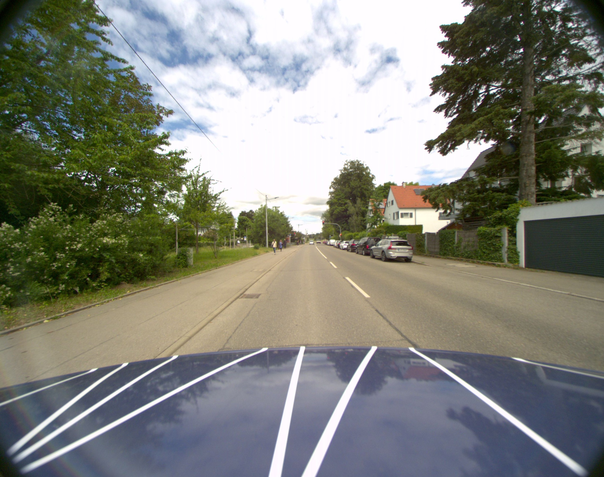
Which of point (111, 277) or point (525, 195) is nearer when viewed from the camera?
point (111, 277)

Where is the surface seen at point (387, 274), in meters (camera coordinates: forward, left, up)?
(10.83, -4.31, -1.70)

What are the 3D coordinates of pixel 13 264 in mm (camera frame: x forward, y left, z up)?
(4786, 6533, -520)

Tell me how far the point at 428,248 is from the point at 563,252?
888 centimetres

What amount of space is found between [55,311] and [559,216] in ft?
56.8

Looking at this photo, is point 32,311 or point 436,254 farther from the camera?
point 436,254

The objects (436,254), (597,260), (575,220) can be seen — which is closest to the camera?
(597,260)

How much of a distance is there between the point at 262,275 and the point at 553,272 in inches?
510

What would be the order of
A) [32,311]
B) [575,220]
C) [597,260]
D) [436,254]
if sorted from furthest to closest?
[436,254] → [575,220] → [597,260] → [32,311]

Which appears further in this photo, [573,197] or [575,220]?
[573,197]

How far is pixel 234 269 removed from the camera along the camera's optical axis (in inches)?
471

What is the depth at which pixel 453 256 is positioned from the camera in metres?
14.7

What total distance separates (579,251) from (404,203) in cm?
3179

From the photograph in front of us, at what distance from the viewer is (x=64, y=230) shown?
223 inches

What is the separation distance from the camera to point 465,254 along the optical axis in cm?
1369

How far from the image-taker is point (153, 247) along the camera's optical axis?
8165 mm

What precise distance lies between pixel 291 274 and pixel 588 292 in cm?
1021

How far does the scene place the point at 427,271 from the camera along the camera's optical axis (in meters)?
12.0

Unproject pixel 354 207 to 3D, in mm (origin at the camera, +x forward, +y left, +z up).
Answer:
(61123, -14672, 9613)

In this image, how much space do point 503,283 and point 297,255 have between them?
16979 mm

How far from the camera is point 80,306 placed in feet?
17.2

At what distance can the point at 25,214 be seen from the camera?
8272 mm

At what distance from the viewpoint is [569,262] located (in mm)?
8782
